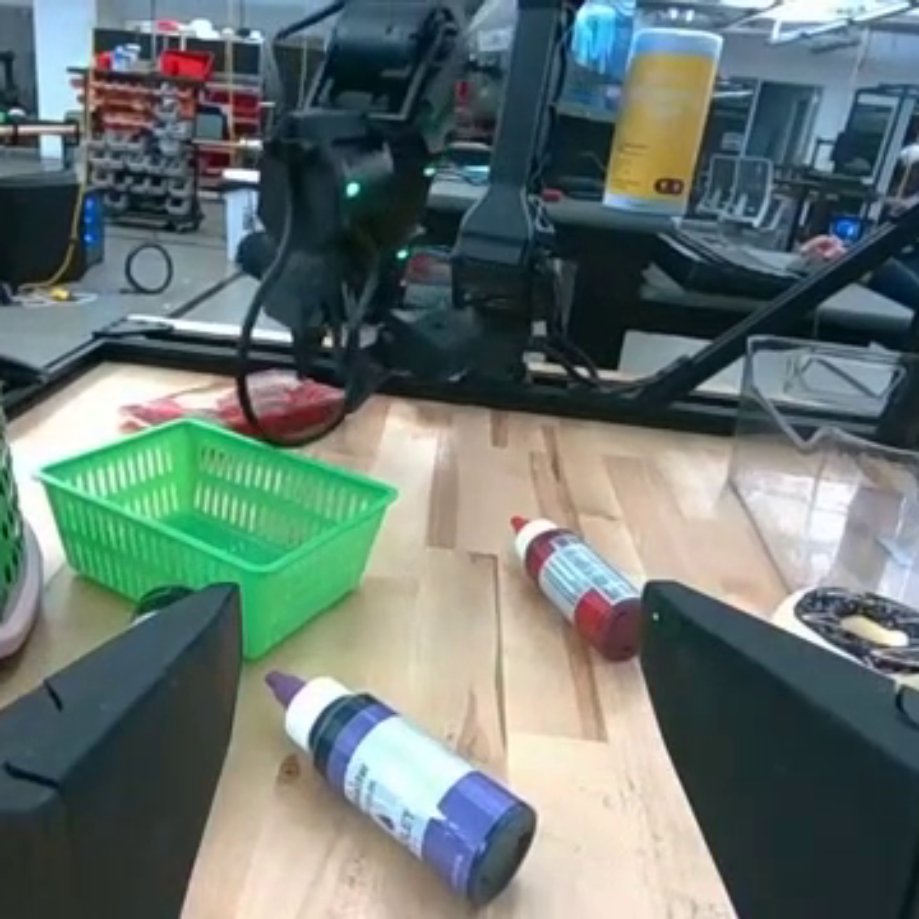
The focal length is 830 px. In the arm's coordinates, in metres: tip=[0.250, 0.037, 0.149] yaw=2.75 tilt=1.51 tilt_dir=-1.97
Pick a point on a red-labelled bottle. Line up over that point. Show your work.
Red-labelled bottle: at (596, 596)
Going straight down, the gripper lands: below the image
Gap right in the image ~ 0.108 m
Gap up in the image ~ 0.247 m
Image right, in the arm's axes = (cos(yaw), sin(yaw)) = (cos(2.75), sin(2.75)) = (-0.924, 0.382)
Image up, in the arm's axes = (-sin(yaw), cos(yaw)) = (-0.382, -0.924)
Move = gap right * image right + gap up * image up = 0.108 * (-0.924, 0.382) + 0.247 * (-0.382, -0.924) = (-0.194, -0.187) m
Target = tip + move = (0.250, 0.037) + (-0.194, -0.187) = (0.056, -0.150) m
Distance to move = sqrt((-0.194)**2 + (-0.187)**2) = 0.269 m
Lined up before moving (within 0.02 m)? 0.269 >= 0.02, so no
